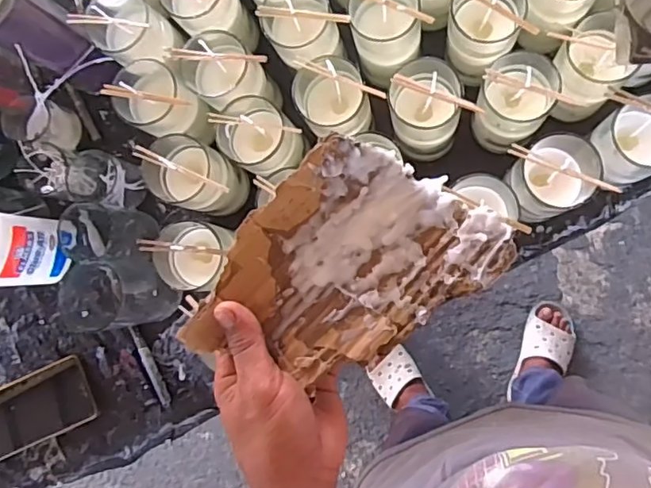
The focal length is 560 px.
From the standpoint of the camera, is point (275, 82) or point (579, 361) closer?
point (275, 82)

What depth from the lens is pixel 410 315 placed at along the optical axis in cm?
35.1

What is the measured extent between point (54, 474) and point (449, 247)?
0.56m

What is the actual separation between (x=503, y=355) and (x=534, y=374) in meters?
0.11

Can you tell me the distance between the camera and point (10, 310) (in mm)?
690

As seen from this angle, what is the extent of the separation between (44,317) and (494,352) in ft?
3.01

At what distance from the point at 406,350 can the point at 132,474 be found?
68.8 cm

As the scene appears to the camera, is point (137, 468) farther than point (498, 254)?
Yes

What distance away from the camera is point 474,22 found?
52.7 cm

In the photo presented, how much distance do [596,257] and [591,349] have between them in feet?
0.65

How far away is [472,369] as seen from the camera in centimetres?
125.5

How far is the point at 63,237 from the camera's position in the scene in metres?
0.64

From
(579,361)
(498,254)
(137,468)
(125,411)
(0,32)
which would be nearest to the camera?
(498,254)

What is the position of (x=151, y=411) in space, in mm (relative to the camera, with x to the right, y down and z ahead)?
(-193, 185, 647)

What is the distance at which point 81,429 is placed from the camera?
0.66 metres

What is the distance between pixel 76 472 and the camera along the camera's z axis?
25.86 inches

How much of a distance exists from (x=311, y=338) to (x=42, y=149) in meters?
0.43

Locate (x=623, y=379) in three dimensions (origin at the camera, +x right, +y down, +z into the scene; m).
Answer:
(0.637, 0.288, 1.188)

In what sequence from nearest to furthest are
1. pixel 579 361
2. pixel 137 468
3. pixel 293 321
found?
pixel 293 321 → pixel 579 361 → pixel 137 468

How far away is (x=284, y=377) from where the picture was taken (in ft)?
1.13

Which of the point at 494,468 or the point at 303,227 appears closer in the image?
the point at 303,227

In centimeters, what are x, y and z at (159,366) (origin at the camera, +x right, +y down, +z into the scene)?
(-18.5, 13.6, 65.0)

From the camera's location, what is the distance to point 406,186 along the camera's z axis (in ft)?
1.16
